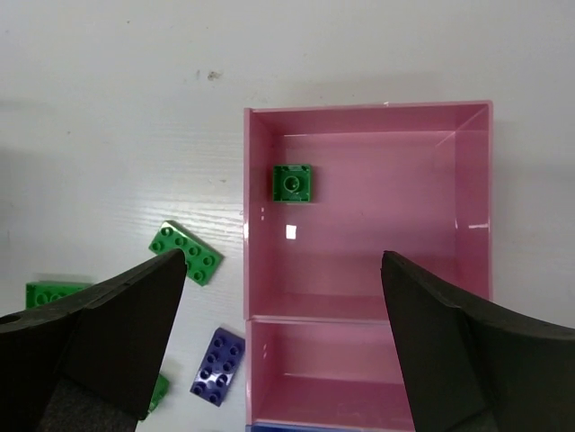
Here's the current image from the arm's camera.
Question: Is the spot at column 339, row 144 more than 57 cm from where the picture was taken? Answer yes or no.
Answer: No

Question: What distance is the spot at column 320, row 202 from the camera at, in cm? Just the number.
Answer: 31.3

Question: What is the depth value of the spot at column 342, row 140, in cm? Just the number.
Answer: 30.9

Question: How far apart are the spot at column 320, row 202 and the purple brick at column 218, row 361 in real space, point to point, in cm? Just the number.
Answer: 17.0

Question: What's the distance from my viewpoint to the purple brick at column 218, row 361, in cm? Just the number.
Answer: 31.8

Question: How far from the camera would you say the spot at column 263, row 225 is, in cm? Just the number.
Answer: 28.5

